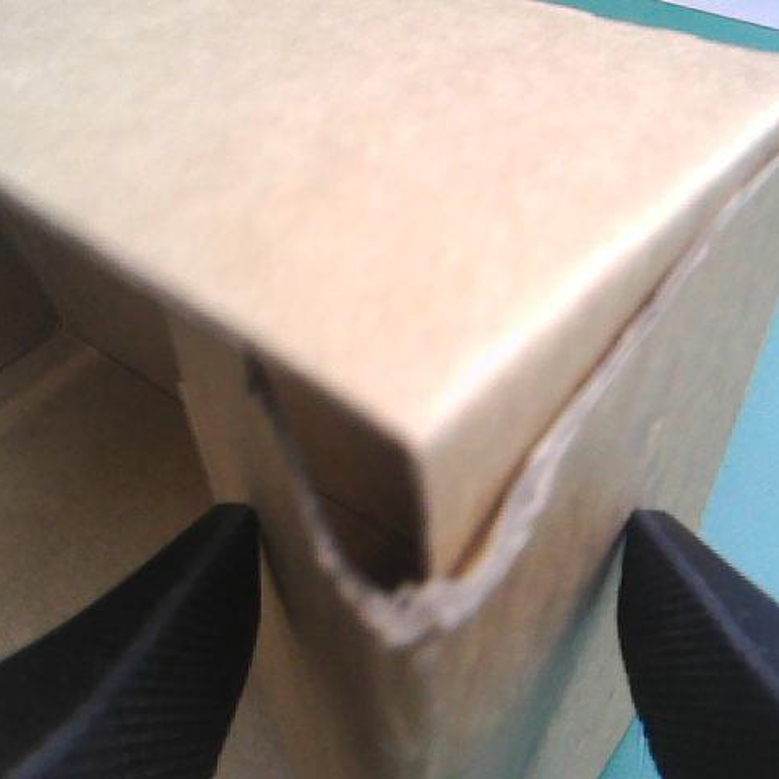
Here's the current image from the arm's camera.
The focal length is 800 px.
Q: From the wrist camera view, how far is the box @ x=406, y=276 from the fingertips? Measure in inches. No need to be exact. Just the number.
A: 2
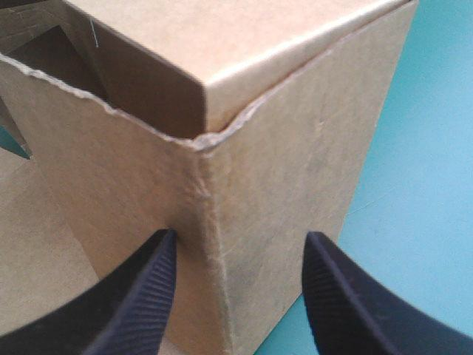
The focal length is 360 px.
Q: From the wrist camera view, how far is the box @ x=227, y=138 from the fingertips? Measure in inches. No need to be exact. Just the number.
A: 2
